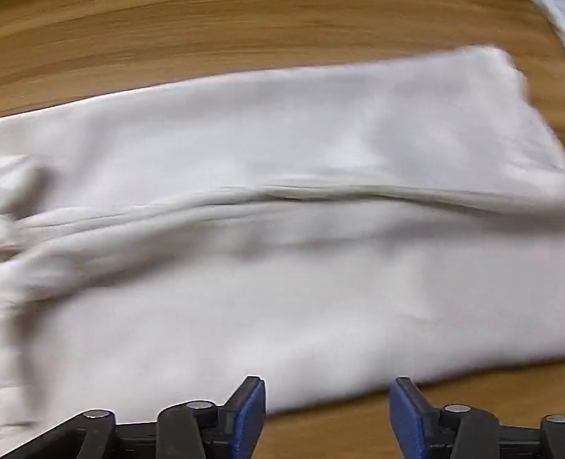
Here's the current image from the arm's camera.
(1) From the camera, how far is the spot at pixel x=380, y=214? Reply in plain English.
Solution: That's 24.2 centimeters.
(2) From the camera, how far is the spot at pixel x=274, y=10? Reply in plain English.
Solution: That's 34.3 centimeters.
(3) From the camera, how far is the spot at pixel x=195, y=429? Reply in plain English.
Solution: That's 8.7 centimeters.
